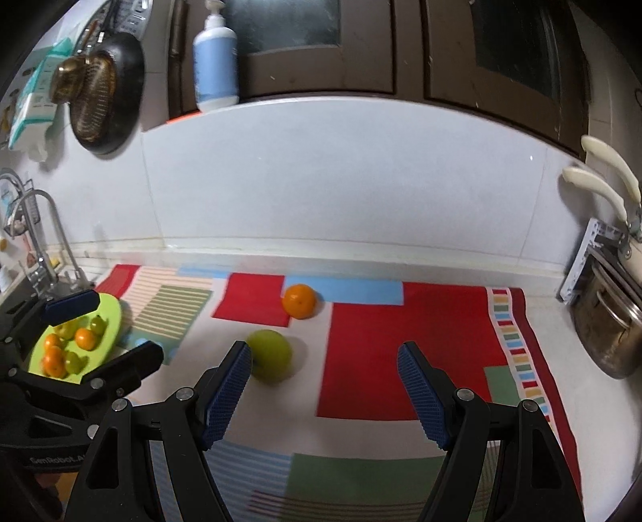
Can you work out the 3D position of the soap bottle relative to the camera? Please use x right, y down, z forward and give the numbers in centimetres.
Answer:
[-14.0, -24.7, 22.9]
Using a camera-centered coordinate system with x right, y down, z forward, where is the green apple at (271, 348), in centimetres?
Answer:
[-4.6, 6.2, 20.4]
